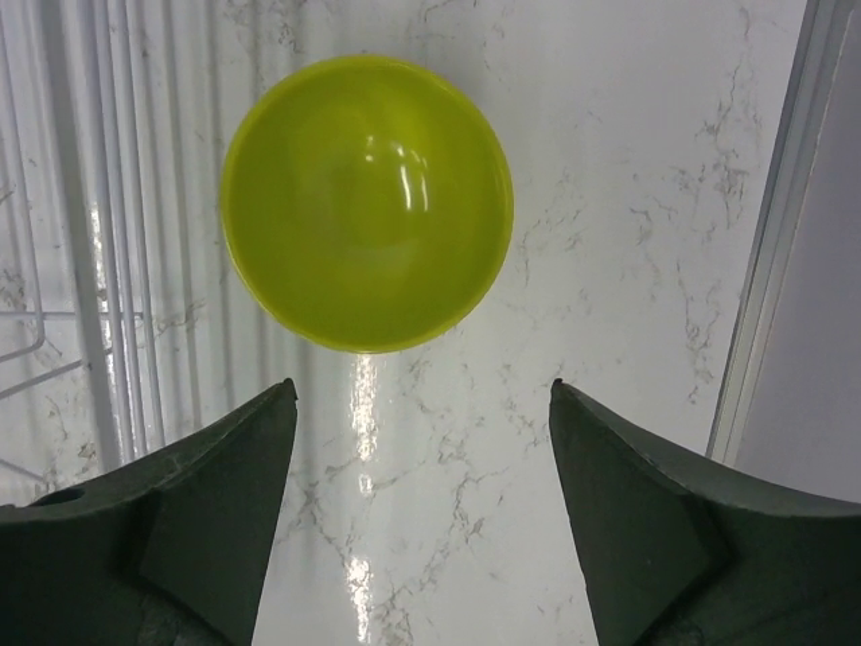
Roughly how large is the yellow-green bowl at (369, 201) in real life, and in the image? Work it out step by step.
Real span ~ 11.0 cm
Edge pixels: (367, 55), (367, 350)
Span in pixels = 350 - 55 = 295 px
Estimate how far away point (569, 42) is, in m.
0.250
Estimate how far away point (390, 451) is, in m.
0.293
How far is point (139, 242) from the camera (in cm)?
24.2
